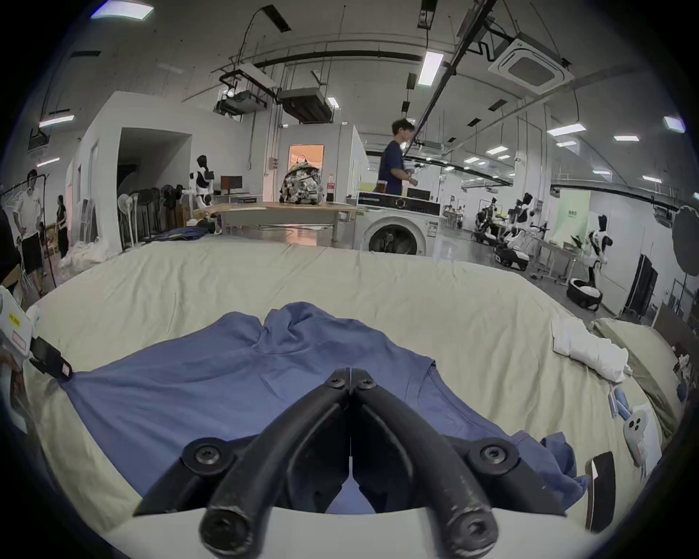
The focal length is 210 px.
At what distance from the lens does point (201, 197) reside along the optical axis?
9.685 feet

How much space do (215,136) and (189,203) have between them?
6.465 feet

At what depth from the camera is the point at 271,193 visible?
5.891 m

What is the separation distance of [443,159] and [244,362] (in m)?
9.036

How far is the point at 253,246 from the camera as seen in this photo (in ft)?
2.757

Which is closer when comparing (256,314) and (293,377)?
(293,377)

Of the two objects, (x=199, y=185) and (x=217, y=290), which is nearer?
(x=217, y=290)

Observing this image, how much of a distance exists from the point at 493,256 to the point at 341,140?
17.531 ft

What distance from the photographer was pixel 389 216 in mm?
1351

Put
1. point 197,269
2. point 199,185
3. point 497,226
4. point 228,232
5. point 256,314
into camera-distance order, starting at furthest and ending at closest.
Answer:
point 497,226
point 199,185
point 228,232
point 197,269
point 256,314

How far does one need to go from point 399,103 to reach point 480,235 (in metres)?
5.726

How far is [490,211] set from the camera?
17.503 feet

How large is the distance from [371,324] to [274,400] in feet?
0.776

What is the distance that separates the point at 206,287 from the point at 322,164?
634.5cm

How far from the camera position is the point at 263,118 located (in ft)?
15.031

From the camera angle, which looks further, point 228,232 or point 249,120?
point 249,120

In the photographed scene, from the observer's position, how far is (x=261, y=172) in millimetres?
5215

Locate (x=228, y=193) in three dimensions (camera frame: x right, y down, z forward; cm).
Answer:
(-323.8, -231.4, 463.1)

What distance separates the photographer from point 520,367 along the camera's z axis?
283 millimetres

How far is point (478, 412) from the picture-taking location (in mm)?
216

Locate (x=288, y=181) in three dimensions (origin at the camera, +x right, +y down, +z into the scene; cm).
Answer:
(-39.4, -63.3, 120.7)

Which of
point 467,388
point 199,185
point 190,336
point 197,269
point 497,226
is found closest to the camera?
point 467,388

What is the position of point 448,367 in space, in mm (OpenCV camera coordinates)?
(167, 148, 303)
